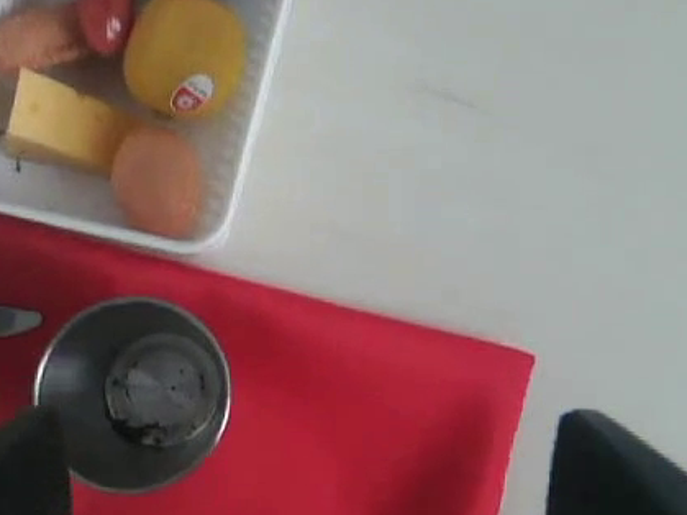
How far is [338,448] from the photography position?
38.6 centimetres

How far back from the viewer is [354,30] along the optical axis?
0.431m

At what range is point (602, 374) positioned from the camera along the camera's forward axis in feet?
1.348

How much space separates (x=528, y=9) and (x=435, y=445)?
0.235 m

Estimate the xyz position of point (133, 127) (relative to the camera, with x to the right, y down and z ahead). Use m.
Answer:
(-0.105, -0.065, 0.397)

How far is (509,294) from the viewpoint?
0.414 m

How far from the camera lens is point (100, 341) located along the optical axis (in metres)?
0.354

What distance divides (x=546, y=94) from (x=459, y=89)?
0.046 meters

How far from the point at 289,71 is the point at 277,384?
0.164m

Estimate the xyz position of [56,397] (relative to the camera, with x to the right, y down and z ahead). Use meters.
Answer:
(-0.117, 0.057, 0.327)

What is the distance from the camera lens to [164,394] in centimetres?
38.9

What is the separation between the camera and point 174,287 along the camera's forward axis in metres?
0.389

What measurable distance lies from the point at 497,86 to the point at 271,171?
0.128m

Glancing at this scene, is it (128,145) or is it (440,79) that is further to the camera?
(440,79)

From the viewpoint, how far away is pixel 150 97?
1.224 ft

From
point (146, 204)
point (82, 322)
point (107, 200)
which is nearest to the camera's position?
point (82, 322)

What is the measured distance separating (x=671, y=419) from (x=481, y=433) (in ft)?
0.327

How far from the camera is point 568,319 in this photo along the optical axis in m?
0.414

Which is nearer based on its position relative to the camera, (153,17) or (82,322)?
(82,322)

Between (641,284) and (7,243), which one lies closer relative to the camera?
(7,243)

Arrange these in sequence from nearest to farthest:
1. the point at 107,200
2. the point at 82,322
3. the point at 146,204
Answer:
the point at 82,322 < the point at 146,204 < the point at 107,200

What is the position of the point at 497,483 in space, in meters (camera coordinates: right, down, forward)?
(0.071, 0.105, 0.383)

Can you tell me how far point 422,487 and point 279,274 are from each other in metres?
0.123
